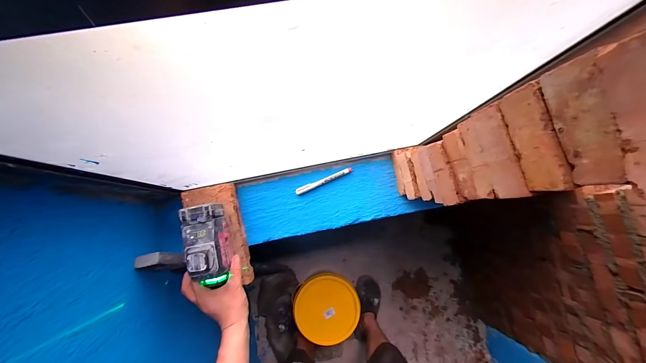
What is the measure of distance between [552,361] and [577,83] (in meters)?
1.10

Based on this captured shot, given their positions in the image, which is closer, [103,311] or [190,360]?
[103,311]

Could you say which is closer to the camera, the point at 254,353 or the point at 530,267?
the point at 530,267

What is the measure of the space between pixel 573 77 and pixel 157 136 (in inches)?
18.52

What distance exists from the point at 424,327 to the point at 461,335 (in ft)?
0.57

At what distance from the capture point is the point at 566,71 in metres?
0.22

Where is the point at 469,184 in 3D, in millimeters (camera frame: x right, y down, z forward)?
(209, 5, 388)

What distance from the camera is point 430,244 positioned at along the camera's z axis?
1.26 m

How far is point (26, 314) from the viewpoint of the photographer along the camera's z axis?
0.30m

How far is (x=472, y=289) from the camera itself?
120.8 cm

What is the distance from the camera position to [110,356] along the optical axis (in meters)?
0.41

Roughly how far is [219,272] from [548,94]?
50.3 cm

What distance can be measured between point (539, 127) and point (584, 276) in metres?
0.76

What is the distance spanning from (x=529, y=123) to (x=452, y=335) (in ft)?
4.22

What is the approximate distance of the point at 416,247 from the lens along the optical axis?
1.27 metres

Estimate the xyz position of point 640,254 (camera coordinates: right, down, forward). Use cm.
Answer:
(67.6, 15.7, 58.3)

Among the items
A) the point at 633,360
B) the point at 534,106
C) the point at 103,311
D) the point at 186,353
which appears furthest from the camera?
the point at 633,360

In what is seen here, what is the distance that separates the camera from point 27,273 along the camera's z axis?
30.7cm

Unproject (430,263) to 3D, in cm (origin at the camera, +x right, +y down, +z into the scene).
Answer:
(49.7, 38.2, 126.6)

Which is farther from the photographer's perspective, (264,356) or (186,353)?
(264,356)

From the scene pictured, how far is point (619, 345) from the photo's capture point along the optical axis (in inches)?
26.35

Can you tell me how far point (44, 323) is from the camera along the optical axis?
1.037ft

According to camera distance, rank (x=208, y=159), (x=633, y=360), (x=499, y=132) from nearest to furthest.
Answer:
(x=499, y=132), (x=208, y=159), (x=633, y=360)
